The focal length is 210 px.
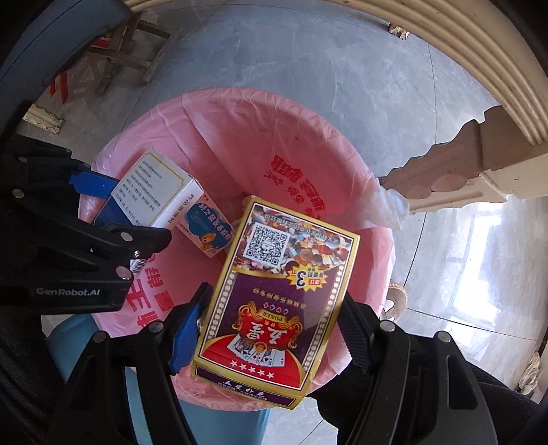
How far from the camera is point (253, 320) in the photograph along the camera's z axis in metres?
0.088

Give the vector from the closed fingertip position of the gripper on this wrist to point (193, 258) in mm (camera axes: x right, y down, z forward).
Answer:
(-118, 5, 171)

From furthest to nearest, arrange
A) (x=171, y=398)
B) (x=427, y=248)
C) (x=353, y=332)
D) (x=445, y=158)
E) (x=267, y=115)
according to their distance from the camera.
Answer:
1. (x=427, y=248)
2. (x=445, y=158)
3. (x=267, y=115)
4. (x=353, y=332)
5. (x=171, y=398)

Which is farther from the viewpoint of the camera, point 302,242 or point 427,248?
point 427,248

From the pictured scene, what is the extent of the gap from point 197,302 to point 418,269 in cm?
47.1

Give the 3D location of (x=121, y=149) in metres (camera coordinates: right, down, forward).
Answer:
(-0.126, -0.069, 0.133)

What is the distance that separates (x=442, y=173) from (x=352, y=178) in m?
0.150

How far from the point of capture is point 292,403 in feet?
0.262

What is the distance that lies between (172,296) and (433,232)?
52.9 centimetres

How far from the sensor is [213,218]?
0.287 meters

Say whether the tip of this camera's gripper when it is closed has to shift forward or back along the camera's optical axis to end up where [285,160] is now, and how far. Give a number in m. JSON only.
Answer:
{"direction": "forward", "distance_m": 0.061}

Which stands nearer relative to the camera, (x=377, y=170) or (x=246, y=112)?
(x=246, y=112)

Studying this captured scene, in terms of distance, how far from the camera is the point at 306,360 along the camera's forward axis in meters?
0.085

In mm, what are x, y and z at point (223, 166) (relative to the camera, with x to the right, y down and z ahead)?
(-57, -77, 237)

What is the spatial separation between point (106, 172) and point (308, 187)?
0.638 feet

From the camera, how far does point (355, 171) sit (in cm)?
12.2

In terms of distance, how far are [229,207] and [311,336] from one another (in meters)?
0.314

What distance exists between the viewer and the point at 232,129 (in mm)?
166

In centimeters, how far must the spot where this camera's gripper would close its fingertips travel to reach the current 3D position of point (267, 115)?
12.2

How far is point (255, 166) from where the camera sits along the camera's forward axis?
0.780ft

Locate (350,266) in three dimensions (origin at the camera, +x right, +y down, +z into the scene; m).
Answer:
(0.039, 0.017, 0.097)

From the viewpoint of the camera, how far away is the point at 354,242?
3.93 inches

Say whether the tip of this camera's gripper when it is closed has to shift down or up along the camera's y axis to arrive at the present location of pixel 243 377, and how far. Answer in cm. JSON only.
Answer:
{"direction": "down", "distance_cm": 3.2}

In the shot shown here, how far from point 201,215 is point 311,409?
54.8cm

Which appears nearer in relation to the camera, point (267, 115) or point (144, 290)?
point (267, 115)

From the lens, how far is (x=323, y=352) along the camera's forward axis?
0.283ft

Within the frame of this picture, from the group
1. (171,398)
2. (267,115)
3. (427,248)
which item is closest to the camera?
(171,398)
